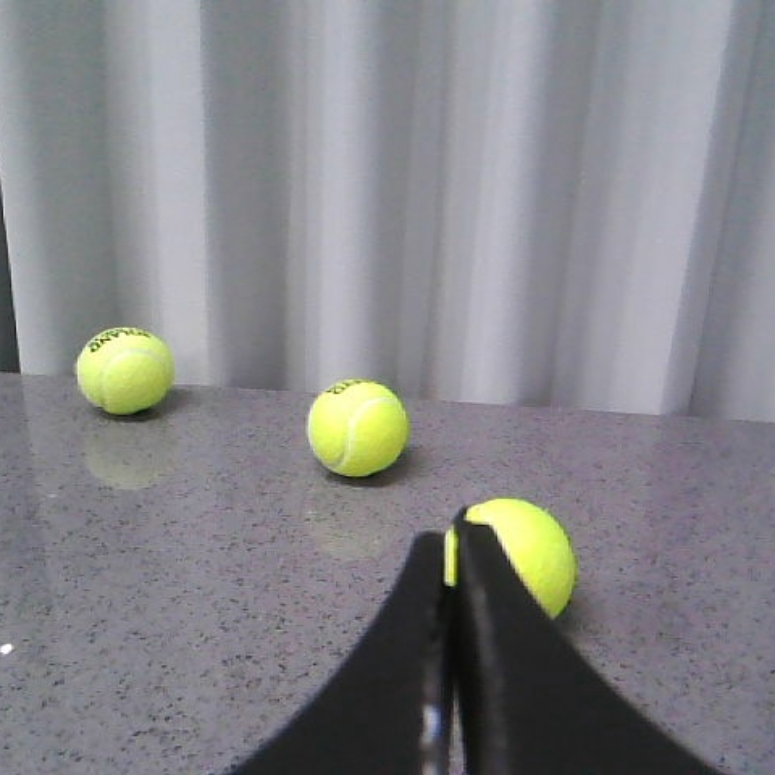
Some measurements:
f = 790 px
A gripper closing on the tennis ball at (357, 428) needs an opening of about 0.067m.
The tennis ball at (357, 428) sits 0.514m from the camera.
